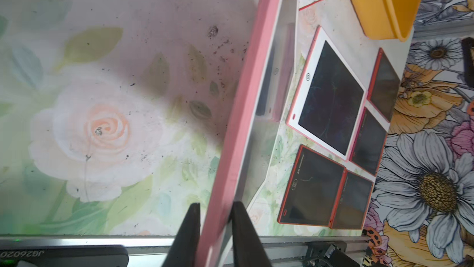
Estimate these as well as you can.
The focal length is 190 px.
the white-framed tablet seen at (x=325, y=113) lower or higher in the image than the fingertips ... higher
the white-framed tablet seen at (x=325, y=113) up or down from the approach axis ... down
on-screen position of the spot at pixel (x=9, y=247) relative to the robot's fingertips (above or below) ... below
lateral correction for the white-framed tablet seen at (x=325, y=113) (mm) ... 227 right
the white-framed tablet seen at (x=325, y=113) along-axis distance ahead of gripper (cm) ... 29.7
